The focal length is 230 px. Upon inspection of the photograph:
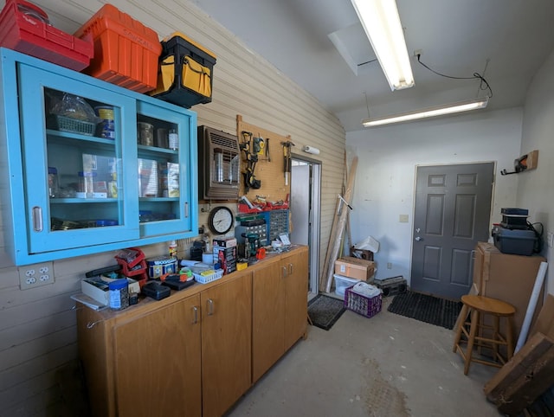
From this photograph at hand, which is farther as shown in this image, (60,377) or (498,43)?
(498,43)

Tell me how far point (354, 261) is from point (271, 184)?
212cm

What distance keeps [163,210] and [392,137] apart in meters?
3.98

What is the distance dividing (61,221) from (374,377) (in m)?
2.60

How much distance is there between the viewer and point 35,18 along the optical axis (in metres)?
0.84

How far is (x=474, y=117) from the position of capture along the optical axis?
3449mm

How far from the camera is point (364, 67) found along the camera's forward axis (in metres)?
2.54

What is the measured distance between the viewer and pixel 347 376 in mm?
2090

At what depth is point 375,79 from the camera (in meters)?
2.75

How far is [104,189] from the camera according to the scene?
1178 millimetres

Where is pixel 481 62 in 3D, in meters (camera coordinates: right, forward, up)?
(2.14, 2.39, 1.52)

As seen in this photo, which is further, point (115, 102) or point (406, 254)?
point (406, 254)

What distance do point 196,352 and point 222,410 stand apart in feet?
1.93

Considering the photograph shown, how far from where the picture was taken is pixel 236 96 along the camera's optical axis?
215 centimetres

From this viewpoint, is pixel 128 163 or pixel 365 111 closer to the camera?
pixel 128 163

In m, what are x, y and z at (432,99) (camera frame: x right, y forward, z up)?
(2.18, 3.22, 1.53)

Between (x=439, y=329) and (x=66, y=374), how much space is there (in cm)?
357

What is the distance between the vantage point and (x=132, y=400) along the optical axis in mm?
1113

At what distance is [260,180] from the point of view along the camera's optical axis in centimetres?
242

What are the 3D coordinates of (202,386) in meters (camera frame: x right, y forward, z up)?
(-0.47, 1.45, -1.13)

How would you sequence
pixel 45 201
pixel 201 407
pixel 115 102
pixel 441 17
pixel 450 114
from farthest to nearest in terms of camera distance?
pixel 450 114
pixel 441 17
pixel 201 407
pixel 115 102
pixel 45 201

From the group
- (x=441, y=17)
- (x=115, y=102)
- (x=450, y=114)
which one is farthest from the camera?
(x=450, y=114)

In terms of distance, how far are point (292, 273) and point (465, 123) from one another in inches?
141
